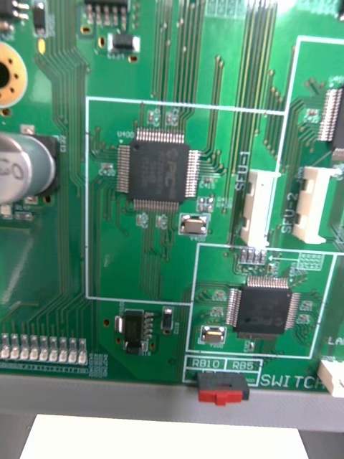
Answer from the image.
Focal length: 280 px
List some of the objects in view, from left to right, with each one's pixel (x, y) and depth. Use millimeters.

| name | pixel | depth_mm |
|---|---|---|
| silver cylindrical capacitor | [27, 168] | 39 |
| black square microchip | [109, 3] | 41 |
| black square microchip | [132, 319] | 55 |
| black square microchip | [158, 171] | 47 |
| green circuit board | [190, 222] | 50 |
| red black slide switch | [221, 389] | 54 |
| white plastic connector | [256, 209] | 46 |
| black square microchip | [261, 310] | 54 |
| white plastic connector | [310, 204] | 47 |

